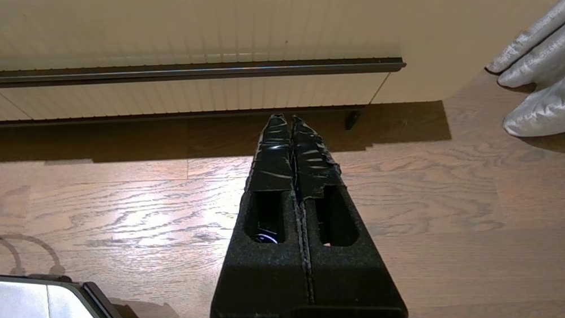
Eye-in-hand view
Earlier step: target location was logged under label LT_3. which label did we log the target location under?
The target location was logged under LT_3.
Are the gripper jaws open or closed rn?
closed, or nearly so
Looking at this photo, is the point at <379, 222> farther from the camera than the point located at <185, 24>? Format: JSON
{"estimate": true}
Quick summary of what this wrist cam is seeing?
Black gripper fingers with tape-wrapped tips are over a wood floor, facing a cream cabinet-like piece with a dark horizontal strip, with silvery fabric at the right and part of a silver-white object at the lower left.
Please give distance of the point at <176, 101> from the point located at <185, 24>. Answer in millimeters. Format: JSON
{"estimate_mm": 194}
